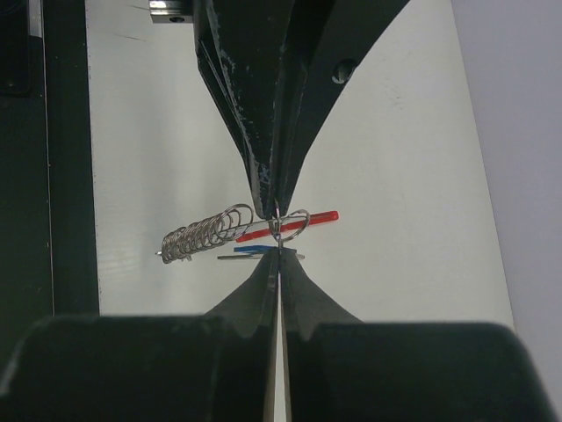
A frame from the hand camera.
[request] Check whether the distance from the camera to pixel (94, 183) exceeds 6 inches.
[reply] yep
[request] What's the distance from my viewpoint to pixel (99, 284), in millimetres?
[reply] I'd say 329 millimetres.
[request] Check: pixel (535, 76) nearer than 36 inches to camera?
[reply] yep
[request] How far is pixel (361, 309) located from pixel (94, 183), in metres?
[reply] 0.369 metres or so.
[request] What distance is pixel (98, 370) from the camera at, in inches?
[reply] Around 1.2 inches.
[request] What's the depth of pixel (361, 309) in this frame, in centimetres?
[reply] Somewhere near 48.2 centimetres.
